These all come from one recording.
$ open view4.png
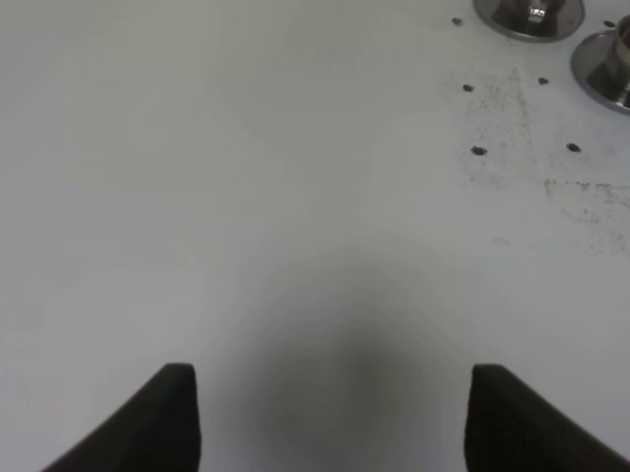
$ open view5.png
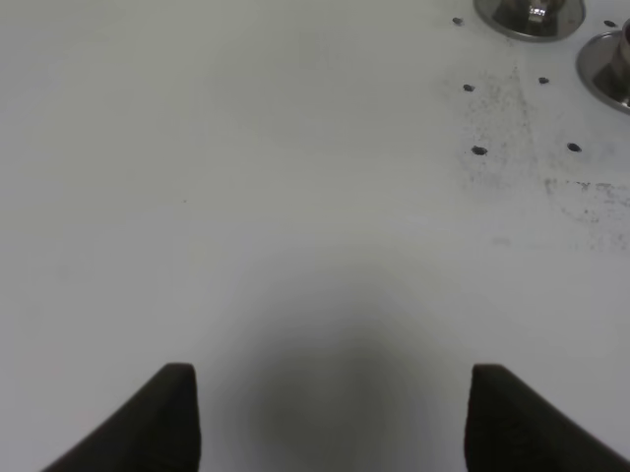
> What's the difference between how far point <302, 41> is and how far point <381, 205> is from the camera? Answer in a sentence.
Point <302, 41> sits deeper in the scene than point <381, 205>, by 0.091 m.
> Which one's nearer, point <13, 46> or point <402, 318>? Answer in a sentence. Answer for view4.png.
Of point <13, 46> and point <402, 318>, nearest the camera position is point <402, 318>.
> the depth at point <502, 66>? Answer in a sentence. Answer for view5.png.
Point <502, 66> lies at roughly 0.476 m from the camera.
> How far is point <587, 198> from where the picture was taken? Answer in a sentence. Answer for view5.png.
The camera is separated from point <587, 198> by 0.403 m.
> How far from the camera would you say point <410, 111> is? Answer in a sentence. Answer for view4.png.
Point <410, 111> sits 0.443 m from the camera.
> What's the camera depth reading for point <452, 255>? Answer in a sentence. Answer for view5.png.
Judging by eye, point <452, 255> is 0.371 m from the camera.
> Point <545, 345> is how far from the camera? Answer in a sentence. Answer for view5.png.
The depth of point <545, 345> is 0.338 m.
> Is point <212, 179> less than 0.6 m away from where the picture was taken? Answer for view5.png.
Yes.
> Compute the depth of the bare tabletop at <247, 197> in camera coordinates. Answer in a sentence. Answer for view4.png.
From the lens, the bare tabletop at <247, 197> is about 0.390 m away.
